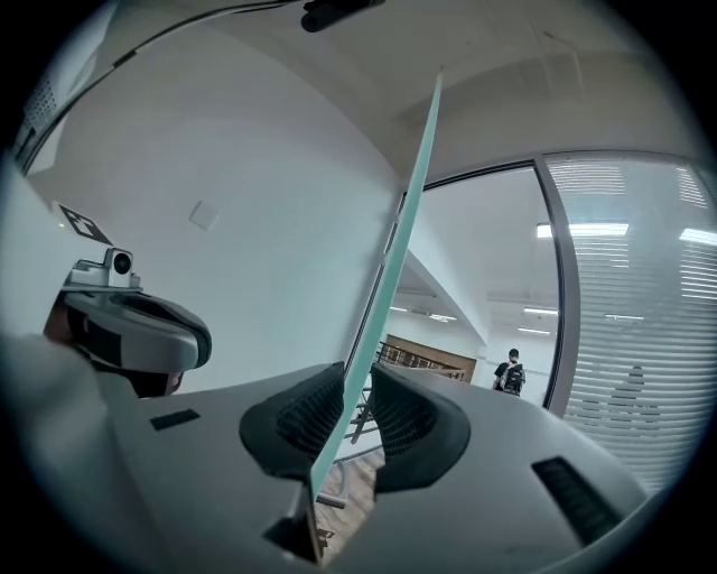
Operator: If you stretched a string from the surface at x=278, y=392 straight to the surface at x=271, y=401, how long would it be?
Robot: Approximately 0.8cm.
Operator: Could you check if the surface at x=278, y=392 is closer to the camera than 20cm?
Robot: yes
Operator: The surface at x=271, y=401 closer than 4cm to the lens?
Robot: no
